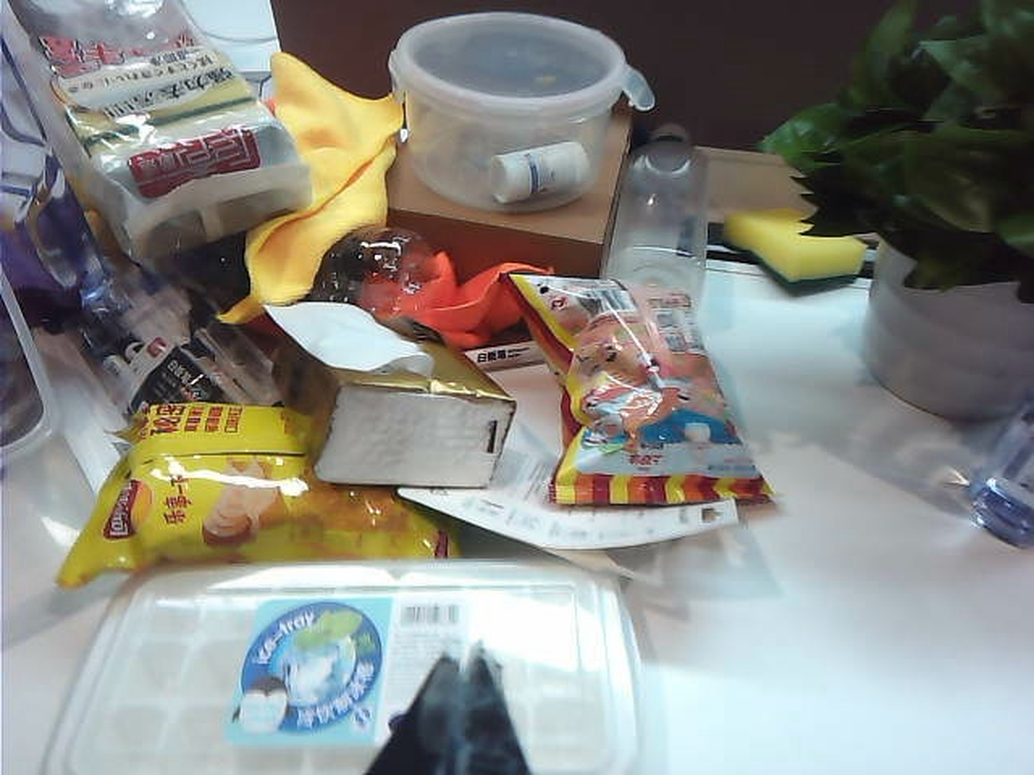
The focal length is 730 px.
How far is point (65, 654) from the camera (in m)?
0.38
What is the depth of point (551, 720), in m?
0.32
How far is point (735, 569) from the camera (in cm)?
41.8
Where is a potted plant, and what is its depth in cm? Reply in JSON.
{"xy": [916, 160], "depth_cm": 34.4}
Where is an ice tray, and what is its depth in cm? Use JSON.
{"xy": [152, 701], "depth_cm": 32.7}
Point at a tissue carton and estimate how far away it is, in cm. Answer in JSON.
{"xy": [411, 428], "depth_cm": 37.5}
